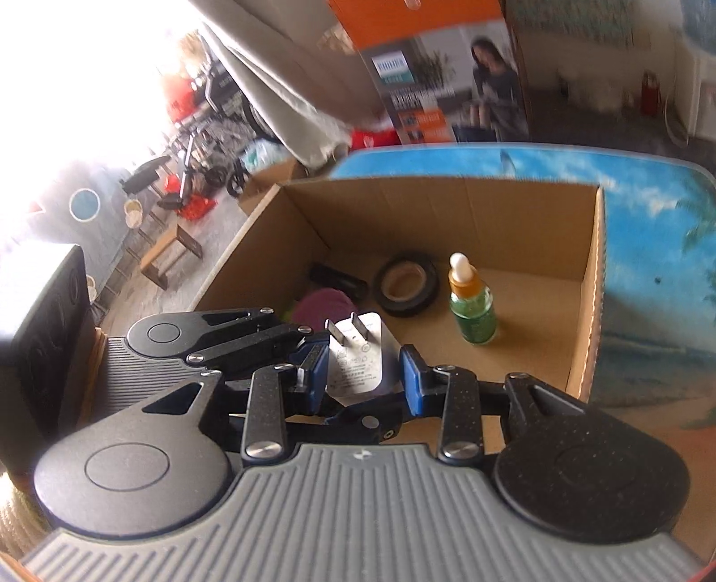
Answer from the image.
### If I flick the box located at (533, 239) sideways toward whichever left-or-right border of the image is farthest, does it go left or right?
Left.

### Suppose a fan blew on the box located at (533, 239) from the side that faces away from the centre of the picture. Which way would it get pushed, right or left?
Left.

